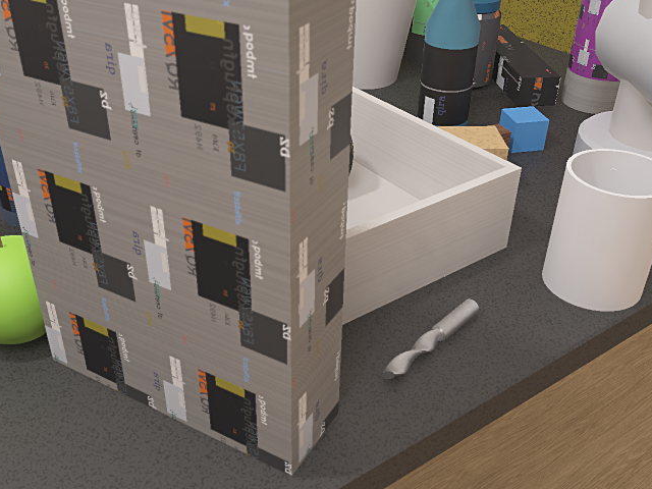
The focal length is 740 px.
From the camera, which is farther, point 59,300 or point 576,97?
point 576,97

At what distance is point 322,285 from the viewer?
0.38 metres

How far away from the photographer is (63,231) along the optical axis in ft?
1.37

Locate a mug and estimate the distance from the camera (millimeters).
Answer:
(607, 227), 521 millimeters

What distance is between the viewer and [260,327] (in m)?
0.37

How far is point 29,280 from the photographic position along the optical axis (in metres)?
0.48

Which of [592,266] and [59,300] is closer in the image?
[59,300]

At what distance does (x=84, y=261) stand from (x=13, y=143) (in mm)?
77

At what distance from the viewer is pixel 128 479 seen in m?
0.42

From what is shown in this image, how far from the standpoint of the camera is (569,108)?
87.7 cm

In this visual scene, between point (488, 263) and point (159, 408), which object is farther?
point (488, 263)

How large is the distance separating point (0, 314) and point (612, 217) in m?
0.42

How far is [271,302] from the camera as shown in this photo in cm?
35.9

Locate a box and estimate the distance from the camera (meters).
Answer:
[523,72], 0.871 meters

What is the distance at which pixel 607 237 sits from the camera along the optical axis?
1.723 feet

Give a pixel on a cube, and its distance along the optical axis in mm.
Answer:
[525, 128], 761 mm

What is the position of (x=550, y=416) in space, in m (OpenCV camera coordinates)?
(0.470, 0.359, 1.564)

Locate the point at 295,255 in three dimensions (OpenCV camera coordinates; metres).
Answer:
(-0.014, 0.005, 0.343)

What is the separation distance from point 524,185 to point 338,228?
38.9cm

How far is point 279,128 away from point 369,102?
1.337 ft
